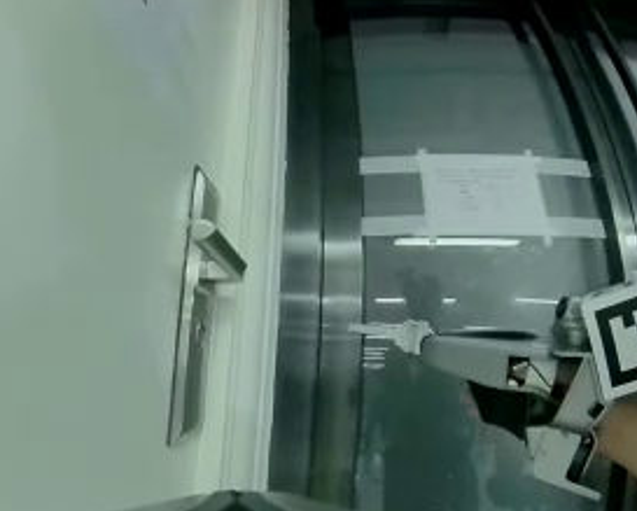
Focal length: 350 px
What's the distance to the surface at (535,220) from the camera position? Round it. 0.90 m
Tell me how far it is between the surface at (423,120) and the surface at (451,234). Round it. 0.35 m
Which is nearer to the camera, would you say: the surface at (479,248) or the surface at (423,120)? The surface at (479,248)
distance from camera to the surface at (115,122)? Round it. 0.26 m
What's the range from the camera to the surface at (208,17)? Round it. 0.47 m
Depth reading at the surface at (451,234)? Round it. 0.90 m
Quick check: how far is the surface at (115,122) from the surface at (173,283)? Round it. 0.17 m
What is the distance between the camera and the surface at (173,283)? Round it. 0.35 m
